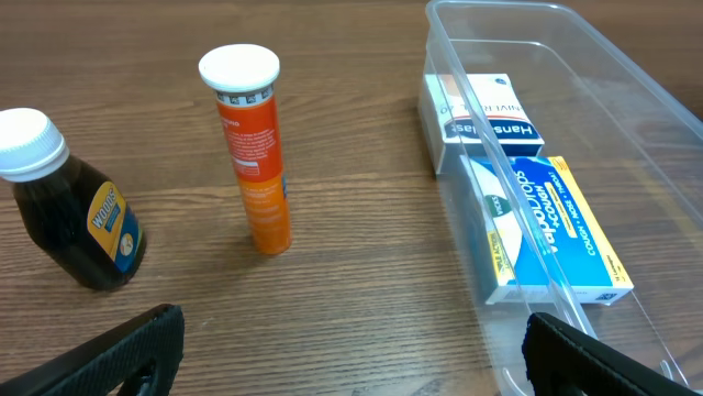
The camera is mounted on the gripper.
> If the orange tube were turned to face away from the white cap @ (33, 143), which way would it face in the image, right or left?
right
> If the image were flipped top-to-bottom, would the white cap @ (33, 143) lie to the right or left of the orange tube?
left
> A scan reads the image's pixels row by row starting from the bottom. Which does it reach first, the white cap @ (33, 143) or the orange tube?
the white cap
